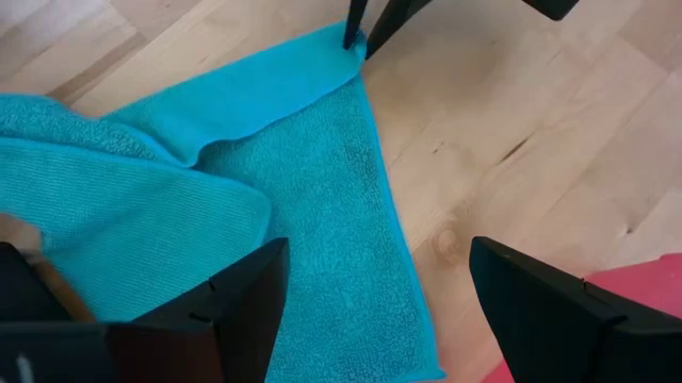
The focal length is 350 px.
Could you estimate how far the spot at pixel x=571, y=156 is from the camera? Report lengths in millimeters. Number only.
237

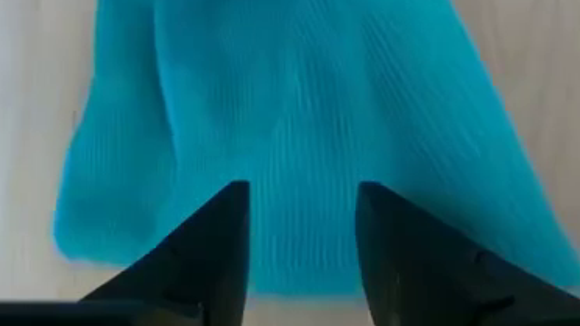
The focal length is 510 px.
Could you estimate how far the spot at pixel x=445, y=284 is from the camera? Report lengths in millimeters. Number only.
71

